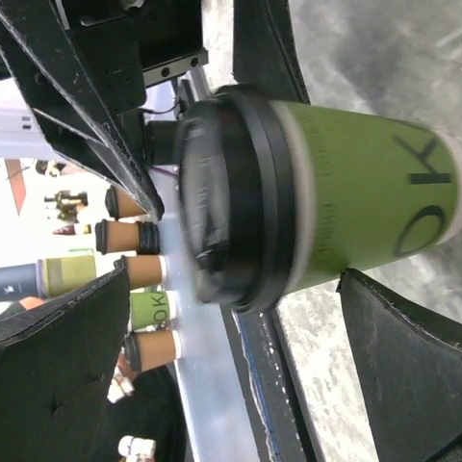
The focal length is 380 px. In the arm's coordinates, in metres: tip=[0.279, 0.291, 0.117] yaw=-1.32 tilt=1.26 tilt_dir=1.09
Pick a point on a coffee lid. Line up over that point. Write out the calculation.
Coffee lid: at (232, 151)
Where the gripper would land: (235, 275)
Offset right in the picture: about 0.021 m
Offset up in the picture: about 0.048 m
Picture right, in the arm's axes = (cos(yaw), sin(yaw)) = (cos(-1.32), sin(-1.32)) = (0.248, -0.969)
Picture up, in the arm's axes = (-sin(yaw), cos(yaw)) = (0.969, 0.248)
Move = offset right * picture right + offset up * picture up = 0.021 * (0.248, -0.969) + 0.048 * (0.969, 0.248) = (0.052, -0.008) m
Goal = tip + move = (0.279, 0.291) + (0.052, -0.008) = (0.331, 0.283) m
Distance to move = sqrt(0.052^2 + (-0.008)^2) = 0.053 m
Already lined up (within 0.02 m)? 0.053 >= 0.02, so no
